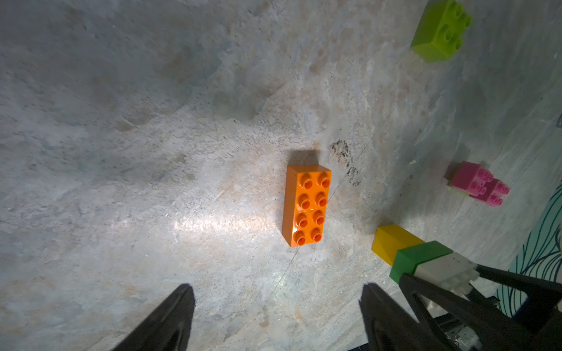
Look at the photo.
Relative to the spot at (202, 99), how far back does the spot at (447, 309) sit? Answer: 3 centimeters
Does the camera see the spot at (312, 222) at a greater distance than the spot at (117, 149)? Answer yes or no. Answer: Yes
Please verify whether the lens is less than 70 centimeters from the spot at (376, 266). Answer yes or no. Answer: Yes
Depth reading at the spot at (420, 42)? Answer: 17 centimeters
Estimate the distance that separates the spot at (117, 149) and the spot at (420, 42). Answer: 24 centimeters
What depth does the camera see the spot at (227, 268) at? Answer: 17 centimeters
